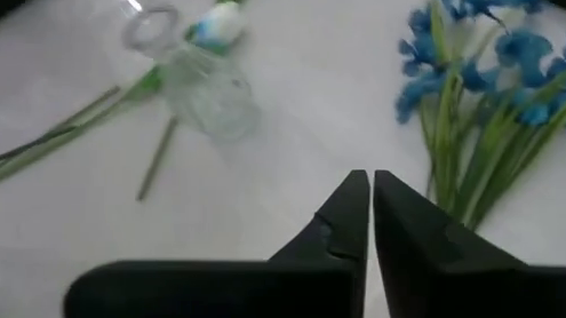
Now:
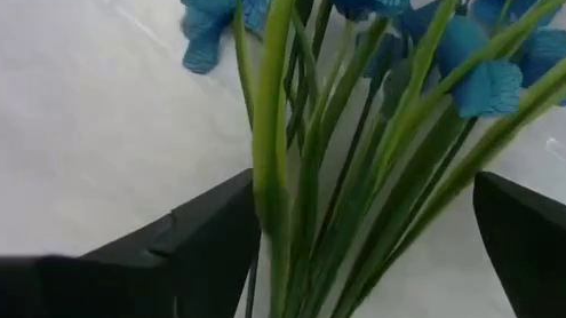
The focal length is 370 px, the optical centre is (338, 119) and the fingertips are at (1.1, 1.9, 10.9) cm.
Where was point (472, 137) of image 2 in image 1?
[536, 135]
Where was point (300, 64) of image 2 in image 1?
[452, 105]
